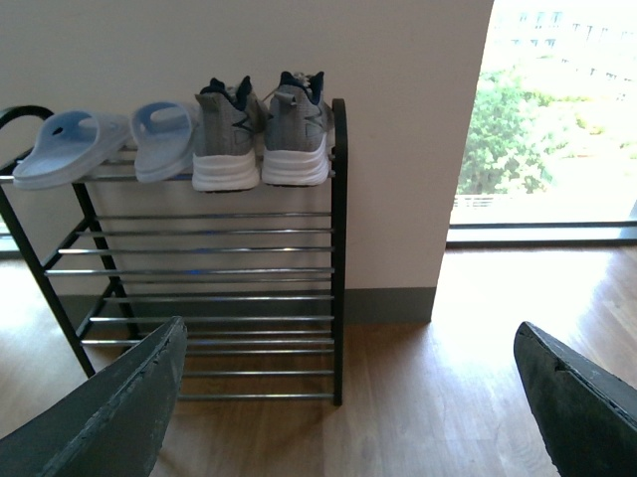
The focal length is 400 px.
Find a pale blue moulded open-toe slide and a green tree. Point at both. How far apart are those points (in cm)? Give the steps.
Pale blue moulded open-toe slide: at (76, 139), depth ≈ 52.9 cm
Green tree: at (503, 161), depth ≈ 123.5 cm
Gap across the image ≈ 91.1 cm
Depth gap = 123.5 - 52.9 = 70.6 cm
Straight-line distance = √(gap across the image² + depth gap²) = √(91.1² + 70.6²) = 115.3 cm
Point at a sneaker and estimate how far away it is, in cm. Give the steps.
Location: (233, 114)
Edges: (227, 191), (231, 86)
Size in pixels = √((231 - 227)² + (191 - 86)²) = 105 px
Real size ≈ 13.0 cm
Depth = focal length · real size / size in pixels = 400 · 13.0 / 105 = 49.5 cm
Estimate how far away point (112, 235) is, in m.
0.707
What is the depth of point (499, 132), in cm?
117.1
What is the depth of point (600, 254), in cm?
128.3
